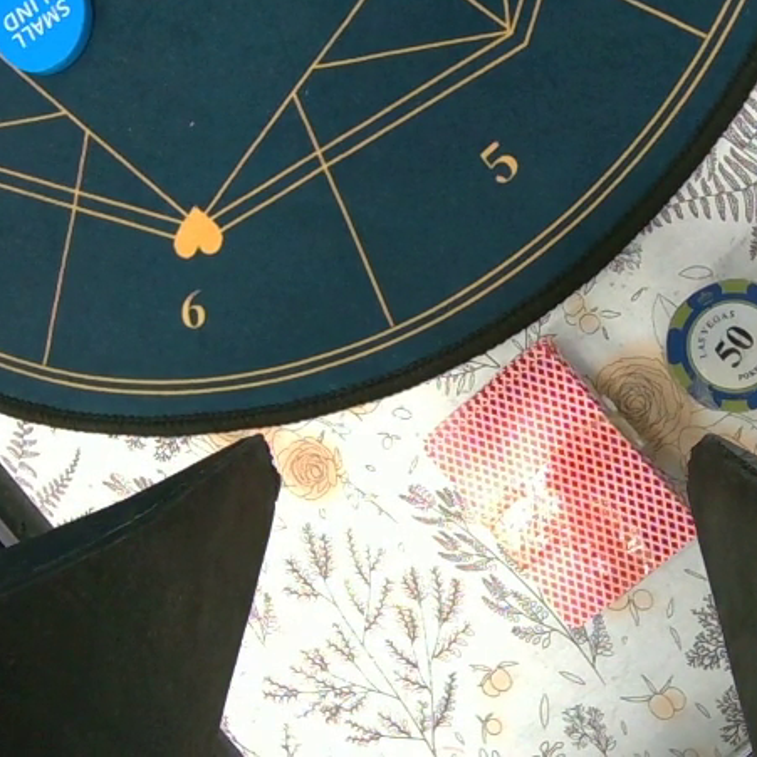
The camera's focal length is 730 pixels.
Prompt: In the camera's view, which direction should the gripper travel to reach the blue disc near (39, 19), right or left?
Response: Left

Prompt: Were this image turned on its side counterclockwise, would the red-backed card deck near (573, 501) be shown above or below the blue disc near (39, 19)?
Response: Above

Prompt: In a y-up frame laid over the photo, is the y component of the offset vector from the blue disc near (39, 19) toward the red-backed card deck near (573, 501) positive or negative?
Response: Negative

